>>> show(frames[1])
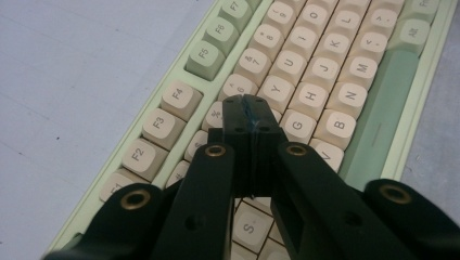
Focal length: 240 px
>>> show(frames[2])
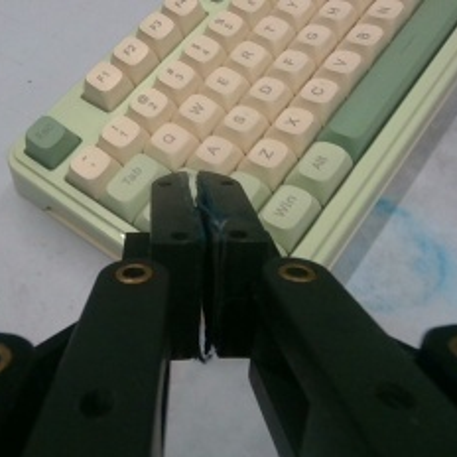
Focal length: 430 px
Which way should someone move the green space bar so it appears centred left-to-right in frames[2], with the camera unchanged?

left

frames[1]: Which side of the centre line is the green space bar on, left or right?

right

